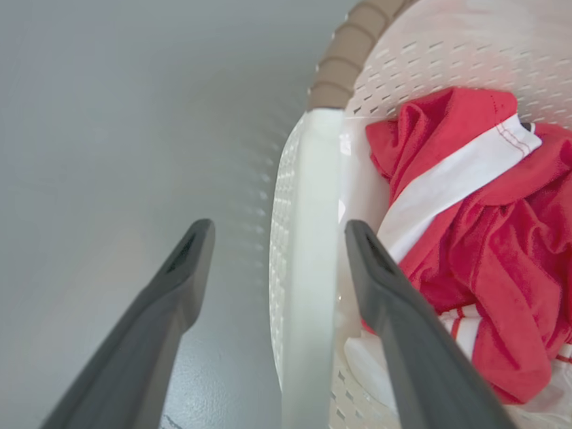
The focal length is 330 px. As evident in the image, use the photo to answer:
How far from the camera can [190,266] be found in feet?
0.286

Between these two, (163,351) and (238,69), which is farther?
(238,69)

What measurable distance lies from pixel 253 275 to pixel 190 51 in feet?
0.479

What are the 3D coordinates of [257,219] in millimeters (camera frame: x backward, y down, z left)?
(-215, 3, 19)

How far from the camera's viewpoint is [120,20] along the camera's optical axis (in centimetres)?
19.5

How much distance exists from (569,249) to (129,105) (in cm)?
25.9

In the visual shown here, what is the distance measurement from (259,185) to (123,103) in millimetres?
98

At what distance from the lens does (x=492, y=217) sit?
17.2 cm

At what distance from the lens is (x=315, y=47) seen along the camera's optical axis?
21.7cm

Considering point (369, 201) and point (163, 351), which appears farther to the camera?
point (369, 201)

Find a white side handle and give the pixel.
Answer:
[303, 250]

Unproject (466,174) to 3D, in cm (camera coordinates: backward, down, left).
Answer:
(-16.7, -2.0, -8.9)

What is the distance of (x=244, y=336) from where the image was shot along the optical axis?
0.692 feet

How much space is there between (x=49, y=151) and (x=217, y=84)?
11.0cm

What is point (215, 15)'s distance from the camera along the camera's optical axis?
203 millimetres

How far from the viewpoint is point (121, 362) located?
0.210ft

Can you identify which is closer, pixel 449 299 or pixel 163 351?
pixel 163 351

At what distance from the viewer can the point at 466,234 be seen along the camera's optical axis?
172mm
